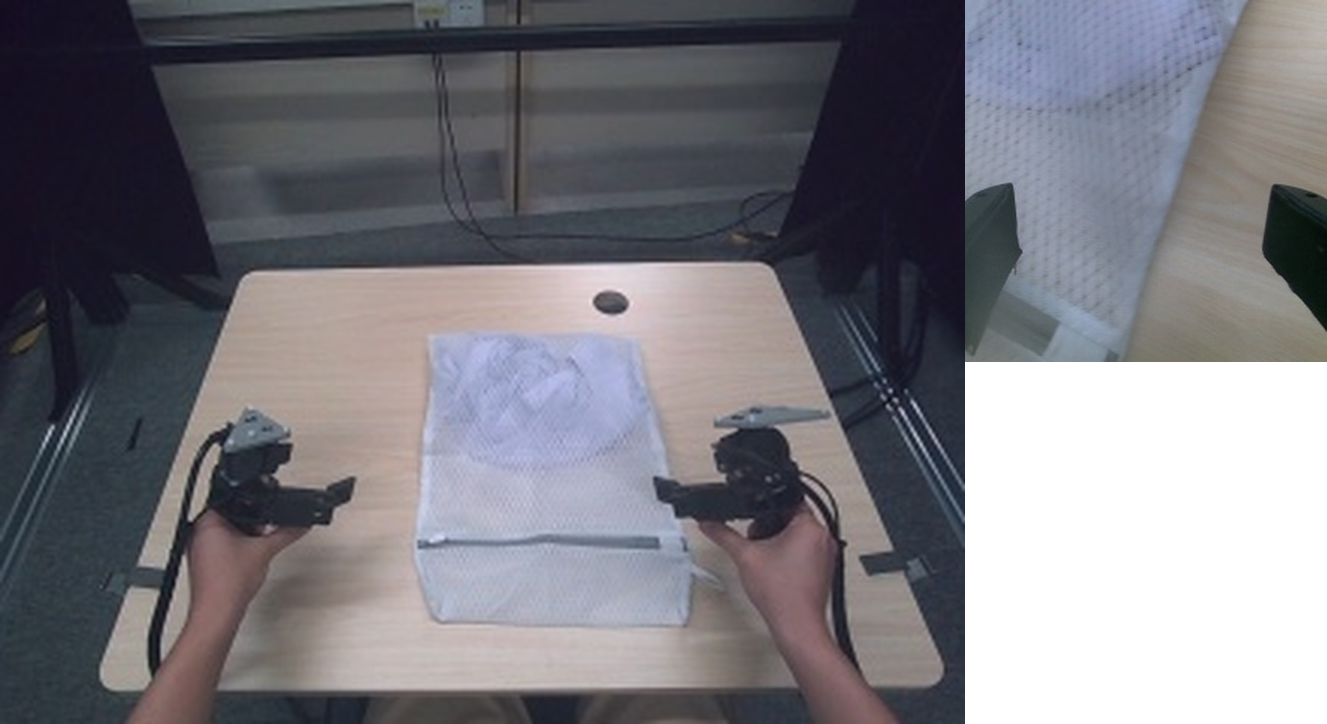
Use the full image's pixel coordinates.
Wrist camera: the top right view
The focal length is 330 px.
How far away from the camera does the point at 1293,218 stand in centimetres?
8.9

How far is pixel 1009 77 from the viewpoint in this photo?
19.4cm

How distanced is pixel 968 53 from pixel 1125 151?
129 mm

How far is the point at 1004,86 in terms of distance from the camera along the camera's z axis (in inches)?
7.58

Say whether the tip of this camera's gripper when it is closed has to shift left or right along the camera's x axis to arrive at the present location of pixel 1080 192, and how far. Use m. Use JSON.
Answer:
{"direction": "left", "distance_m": 0.031}

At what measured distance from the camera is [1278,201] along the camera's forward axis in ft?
0.31

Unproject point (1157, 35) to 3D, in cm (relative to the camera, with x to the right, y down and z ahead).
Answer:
(0.6, -8.1, 18.3)

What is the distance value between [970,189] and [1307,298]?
16.9 centimetres

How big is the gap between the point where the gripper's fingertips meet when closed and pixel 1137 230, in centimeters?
5.8

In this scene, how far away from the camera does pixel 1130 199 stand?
0.554 feet

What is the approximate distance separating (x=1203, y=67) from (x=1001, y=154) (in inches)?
4.89

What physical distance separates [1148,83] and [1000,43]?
0.334ft

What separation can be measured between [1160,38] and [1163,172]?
75 millimetres

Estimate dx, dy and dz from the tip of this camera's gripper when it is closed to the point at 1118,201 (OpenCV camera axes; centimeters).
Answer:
(-1.1, 0.4, 5.6)

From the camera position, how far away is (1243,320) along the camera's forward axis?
0.15m

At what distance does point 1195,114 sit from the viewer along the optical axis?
0.591 ft

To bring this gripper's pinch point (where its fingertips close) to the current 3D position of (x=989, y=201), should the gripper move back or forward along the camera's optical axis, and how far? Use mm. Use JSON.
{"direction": "back", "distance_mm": 31}

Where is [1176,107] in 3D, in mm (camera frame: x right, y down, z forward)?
(16, -39, 180)

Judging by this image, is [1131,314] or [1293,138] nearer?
[1131,314]

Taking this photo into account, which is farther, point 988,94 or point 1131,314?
point 988,94

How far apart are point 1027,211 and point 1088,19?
117mm

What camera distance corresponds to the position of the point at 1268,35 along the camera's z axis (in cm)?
22.6

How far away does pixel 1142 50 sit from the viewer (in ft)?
0.60

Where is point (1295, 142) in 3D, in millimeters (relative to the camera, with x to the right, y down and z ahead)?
(83, -21, 192)
